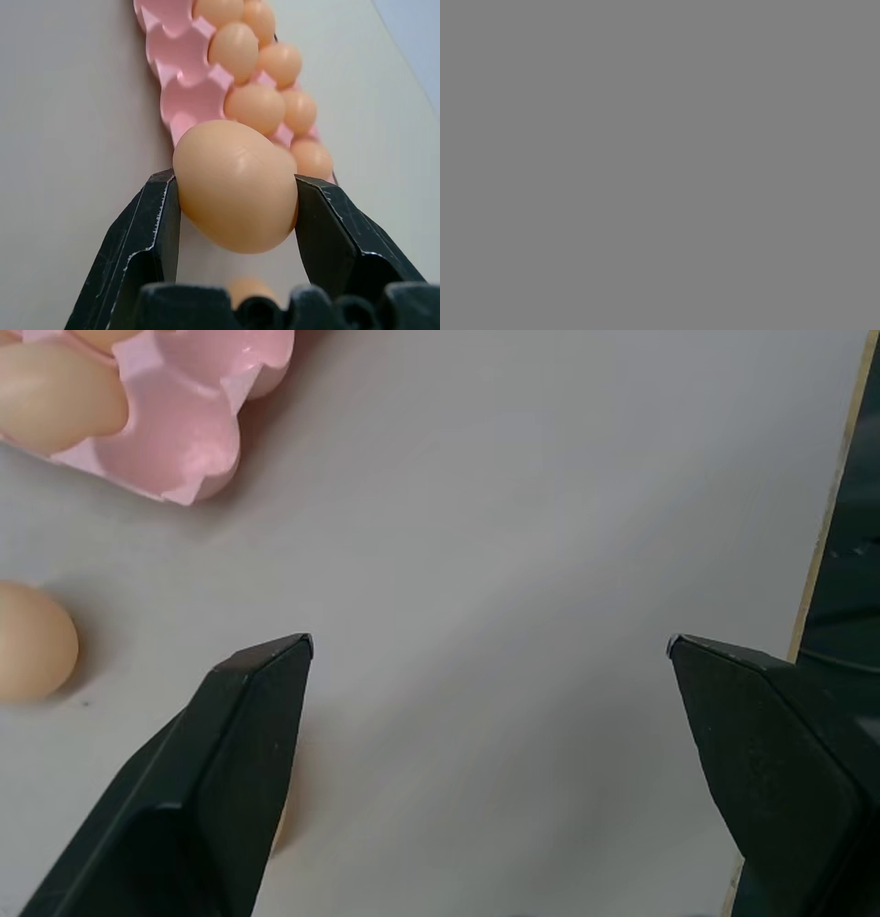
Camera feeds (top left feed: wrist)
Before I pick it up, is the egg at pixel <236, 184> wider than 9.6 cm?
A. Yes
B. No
B.

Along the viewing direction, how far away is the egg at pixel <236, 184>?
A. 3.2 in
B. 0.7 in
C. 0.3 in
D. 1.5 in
A.

